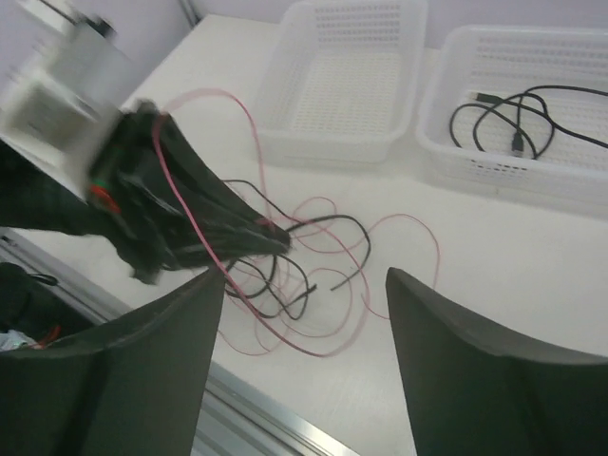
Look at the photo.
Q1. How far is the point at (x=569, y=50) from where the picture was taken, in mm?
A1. 561 mm.

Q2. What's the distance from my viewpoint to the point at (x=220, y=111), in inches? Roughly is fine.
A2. 30 in.

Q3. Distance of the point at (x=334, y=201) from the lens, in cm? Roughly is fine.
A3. 61 cm.

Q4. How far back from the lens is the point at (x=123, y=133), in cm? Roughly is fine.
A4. 21 cm.

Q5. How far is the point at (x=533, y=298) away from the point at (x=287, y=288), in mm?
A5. 332 mm.

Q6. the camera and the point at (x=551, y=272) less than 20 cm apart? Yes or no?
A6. No.

